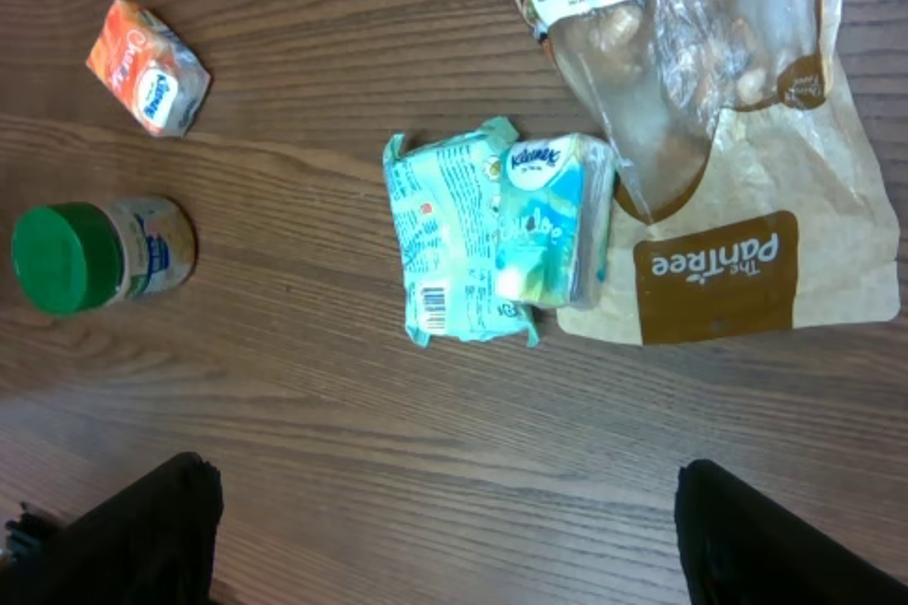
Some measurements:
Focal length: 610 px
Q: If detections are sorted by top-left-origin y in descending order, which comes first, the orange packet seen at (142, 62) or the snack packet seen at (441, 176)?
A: the snack packet
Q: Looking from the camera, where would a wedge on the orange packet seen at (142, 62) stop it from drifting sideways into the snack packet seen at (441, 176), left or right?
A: right
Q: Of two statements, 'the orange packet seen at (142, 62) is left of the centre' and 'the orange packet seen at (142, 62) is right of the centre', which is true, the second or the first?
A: the first
